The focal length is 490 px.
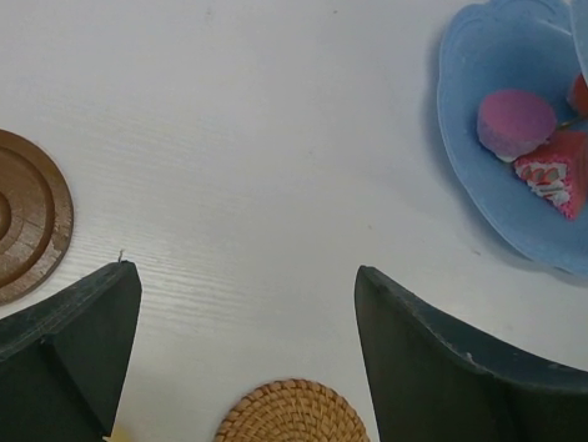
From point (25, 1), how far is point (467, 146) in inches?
13.34

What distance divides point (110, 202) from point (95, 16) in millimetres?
133

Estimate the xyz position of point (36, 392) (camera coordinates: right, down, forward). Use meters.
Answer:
(-0.044, 0.029, 0.080)

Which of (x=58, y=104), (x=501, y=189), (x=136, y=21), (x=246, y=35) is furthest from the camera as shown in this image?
(x=501, y=189)

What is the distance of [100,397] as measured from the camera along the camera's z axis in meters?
0.111

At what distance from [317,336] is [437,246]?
0.388 ft

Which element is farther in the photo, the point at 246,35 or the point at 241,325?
the point at 246,35

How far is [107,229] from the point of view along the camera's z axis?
30.0cm

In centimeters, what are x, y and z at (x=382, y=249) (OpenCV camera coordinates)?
(6.4, 2.0, 36.0)

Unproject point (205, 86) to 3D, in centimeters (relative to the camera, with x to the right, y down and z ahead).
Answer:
(-6.3, -9.5, 34.2)

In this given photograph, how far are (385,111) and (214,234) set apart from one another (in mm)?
169

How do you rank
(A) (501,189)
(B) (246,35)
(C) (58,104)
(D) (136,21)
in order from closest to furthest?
(C) (58,104), (D) (136,21), (B) (246,35), (A) (501,189)

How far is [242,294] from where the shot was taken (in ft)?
1.047

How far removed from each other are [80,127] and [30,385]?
0.866 feet

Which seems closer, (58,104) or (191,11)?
(58,104)

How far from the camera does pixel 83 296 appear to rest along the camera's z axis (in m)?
0.107

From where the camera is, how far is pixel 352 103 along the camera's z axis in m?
0.380

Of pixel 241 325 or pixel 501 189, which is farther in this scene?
pixel 501 189

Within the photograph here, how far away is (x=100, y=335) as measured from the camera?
0.110m

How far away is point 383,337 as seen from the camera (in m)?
0.113

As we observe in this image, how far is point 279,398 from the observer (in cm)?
30.7

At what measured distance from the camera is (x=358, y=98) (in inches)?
15.06

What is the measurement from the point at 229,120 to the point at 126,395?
0.192 m
